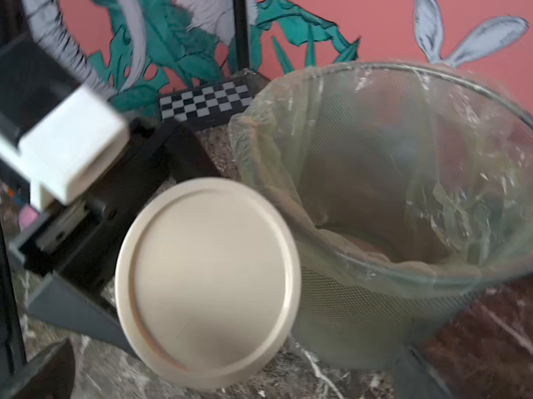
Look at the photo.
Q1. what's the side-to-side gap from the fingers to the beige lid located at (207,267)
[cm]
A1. Just about 1.1 centimetres to the left.

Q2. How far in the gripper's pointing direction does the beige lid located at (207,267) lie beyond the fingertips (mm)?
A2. About 46 millimetres, forward only.

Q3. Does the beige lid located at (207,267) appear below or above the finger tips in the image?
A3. In the image, the beige lid located at (207,267) is above the finger tips.

